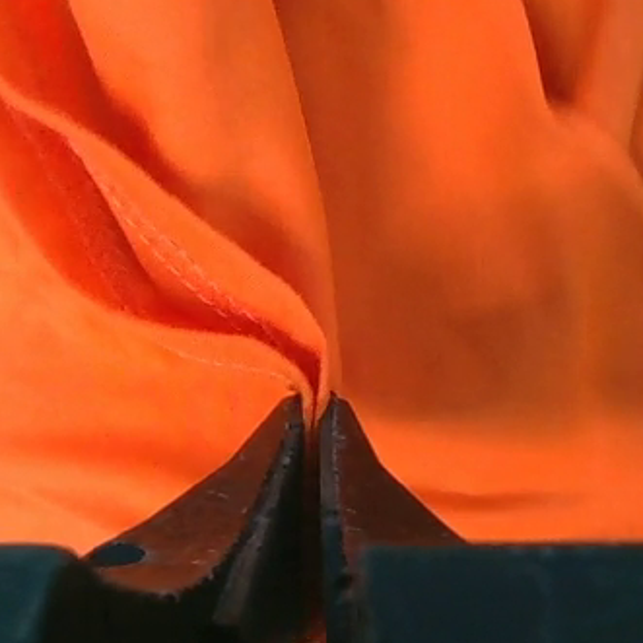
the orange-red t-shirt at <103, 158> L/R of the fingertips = Left.
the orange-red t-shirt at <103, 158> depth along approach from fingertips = 0.039m.
